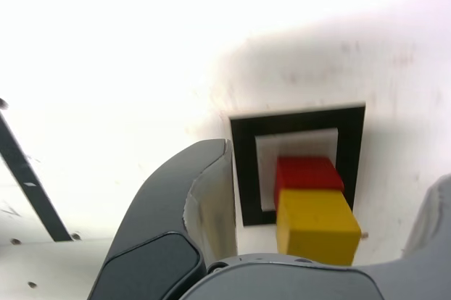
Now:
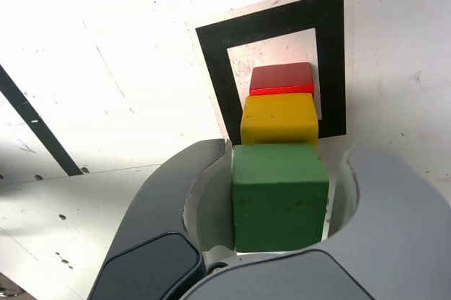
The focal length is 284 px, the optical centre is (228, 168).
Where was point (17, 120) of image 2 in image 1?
[8, 182]
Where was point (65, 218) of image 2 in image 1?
[35, 286]
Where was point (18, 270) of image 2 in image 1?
out of view
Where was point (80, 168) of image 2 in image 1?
[71, 234]
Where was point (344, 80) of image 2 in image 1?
[357, 175]
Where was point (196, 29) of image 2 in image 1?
[231, 119]
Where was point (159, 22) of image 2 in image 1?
[195, 109]
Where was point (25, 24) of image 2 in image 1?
[50, 94]
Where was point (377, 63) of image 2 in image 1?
[386, 164]
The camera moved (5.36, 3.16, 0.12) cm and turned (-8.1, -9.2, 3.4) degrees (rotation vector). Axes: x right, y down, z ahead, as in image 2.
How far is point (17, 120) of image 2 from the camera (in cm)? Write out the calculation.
Match in image 1: (8, 182)
Lens distortion: small
With the camera's turn undone = (8, 182) rotated by (8.1, 9.2, -3.4) degrees = (73, 153)
Disparity in x = 73 − 17 = 56 px
Pixels from centre = 73 − 228 = -155 px
Depth = (focal length × move right − pixels from centre × move ahead) / disparity = (284 × 5.36 − (-155) × 0.12) / 56 = (1522.24 − (-18.6)) / 56 = 1540.84 / 56 = 27.5 cm
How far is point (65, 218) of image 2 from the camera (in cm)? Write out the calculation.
Match in image 1: (35, 286)
Lens distortion: small
With the camera's turn undone = (35, 286) rotated by (8.1, 9.2, -3.4) degrees = (108, 242)
Disparity in x = 108 − 65 = 43 px
Pixels from centre = 108 − 228 = -120 px
Depth = (focal length × move right − pixels from centre × move ahead) / disparity = (284 × 5.36 − (-120) × 0.12) / 43 = (1522.24 − (-14.4)) / 43 = 1536.64 / 43 = 35.7 cm
